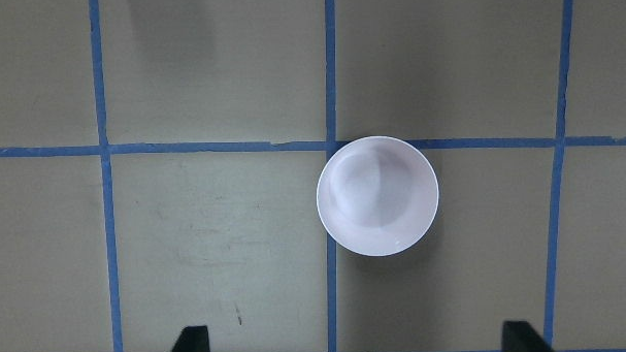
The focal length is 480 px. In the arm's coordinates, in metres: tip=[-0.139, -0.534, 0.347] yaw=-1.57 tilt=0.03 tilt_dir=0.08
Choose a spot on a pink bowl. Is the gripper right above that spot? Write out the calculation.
Pink bowl: pixel (377, 195)
Where the gripper would land: (330, 187)
Gap right in the picture ≈ 0.050 m
Gap up in the picture ≈ -0.009 m
Picture right, in the arm's axes = (cos(yaw), sin(yaw)) = (cos(-1.57), sin(-1.57)) = (0.001, -1.000)
Picture up, in the arm's axes = (-sin(yaw), cos(yaw)) = (1.000, 0.001)
Move = gap right * picture right + gap up * picture up = 0.050 * (0.001, -1.000) + (-0.009) * (1.000, 0.001) = (-0.009, -0.050) m
New position = tip + move = (-0.139, -0.534) + (-0.009, -0.050) = (-0.148, -0.584) m
Distance to move = sqrt((-0.009)^2 + (-0.050)^2) = 0.051 m
Lined up (within 0.02 m)? 0.051 >= 0.02, so no
